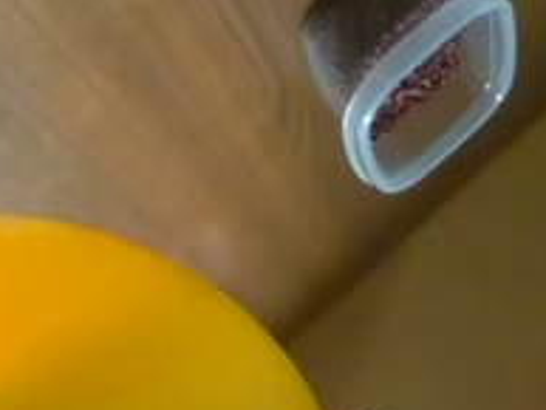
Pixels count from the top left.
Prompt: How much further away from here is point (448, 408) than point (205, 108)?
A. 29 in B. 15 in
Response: B

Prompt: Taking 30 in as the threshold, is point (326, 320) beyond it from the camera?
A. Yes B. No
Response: A

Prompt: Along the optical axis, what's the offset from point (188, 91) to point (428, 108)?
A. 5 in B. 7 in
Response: A

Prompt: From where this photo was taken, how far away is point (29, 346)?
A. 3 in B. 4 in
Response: A

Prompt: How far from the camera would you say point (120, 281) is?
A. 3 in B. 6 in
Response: A

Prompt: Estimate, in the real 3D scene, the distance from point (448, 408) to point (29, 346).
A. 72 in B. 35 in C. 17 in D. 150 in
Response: B

